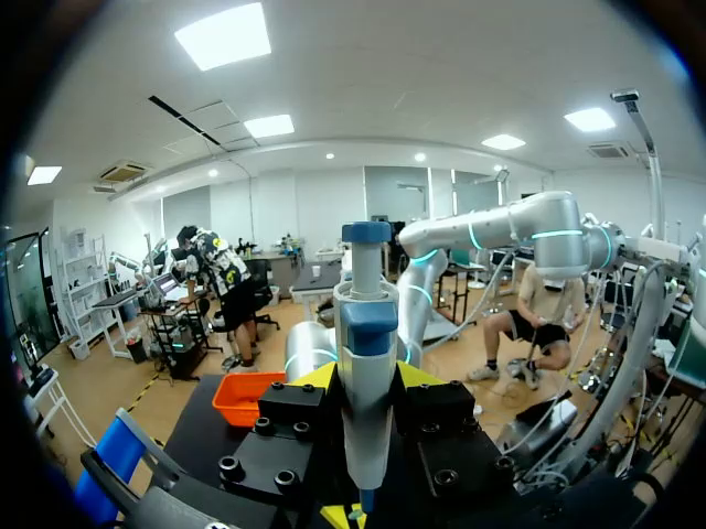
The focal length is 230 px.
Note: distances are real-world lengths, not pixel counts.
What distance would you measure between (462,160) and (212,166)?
16.453 ft

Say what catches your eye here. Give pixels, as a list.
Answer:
- pipette (366, 365)

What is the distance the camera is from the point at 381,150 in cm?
385.3

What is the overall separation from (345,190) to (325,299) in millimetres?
3041

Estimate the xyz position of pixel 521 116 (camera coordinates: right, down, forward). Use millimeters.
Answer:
(2040, -2073, 1991)

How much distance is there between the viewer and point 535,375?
1.390 meters

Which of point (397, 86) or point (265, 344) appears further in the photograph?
point (265, 344)

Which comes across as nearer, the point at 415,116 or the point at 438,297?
the point at 415,116

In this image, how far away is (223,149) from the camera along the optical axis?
9.232 feet

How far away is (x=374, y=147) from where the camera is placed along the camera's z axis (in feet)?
11.861

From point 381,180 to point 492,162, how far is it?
2.662m

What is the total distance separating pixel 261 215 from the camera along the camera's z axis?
4.768 meters

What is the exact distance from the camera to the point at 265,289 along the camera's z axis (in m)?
2.745

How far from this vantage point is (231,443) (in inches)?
16.06

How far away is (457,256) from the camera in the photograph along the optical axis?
2.576 metres

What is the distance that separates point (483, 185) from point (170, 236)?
8.460 metres

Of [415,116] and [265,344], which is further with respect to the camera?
[415,116]

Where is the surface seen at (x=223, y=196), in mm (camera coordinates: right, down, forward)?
(-3299, -1851, 4561)
